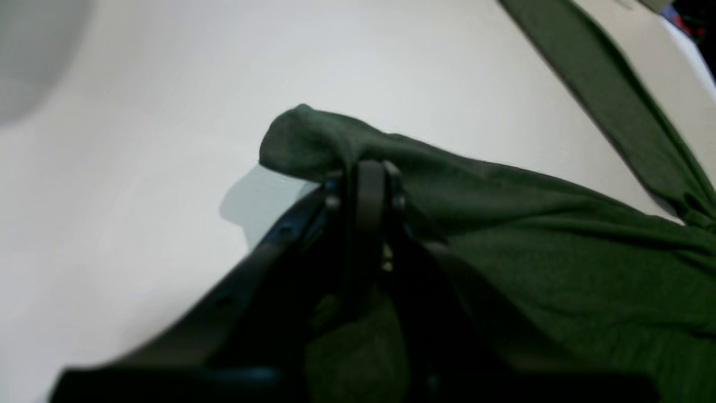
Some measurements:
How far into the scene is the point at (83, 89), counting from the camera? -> 16.3 centimetres
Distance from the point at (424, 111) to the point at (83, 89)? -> 21.7 centimetres
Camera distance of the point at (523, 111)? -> 28.4 centimetres
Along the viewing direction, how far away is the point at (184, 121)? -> 17.5 centimetres
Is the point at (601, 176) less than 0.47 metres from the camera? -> yes
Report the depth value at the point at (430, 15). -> 29.0 centimetres
